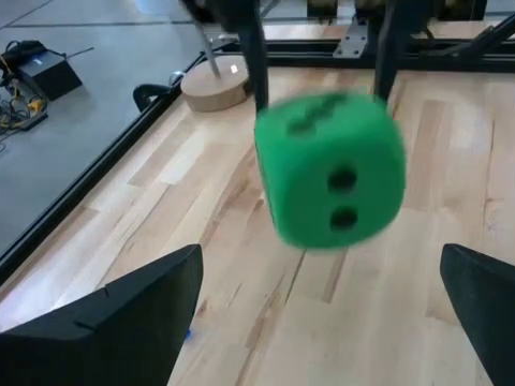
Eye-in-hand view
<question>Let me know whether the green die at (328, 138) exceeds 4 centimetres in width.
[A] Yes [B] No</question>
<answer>[A] Yes</answer>
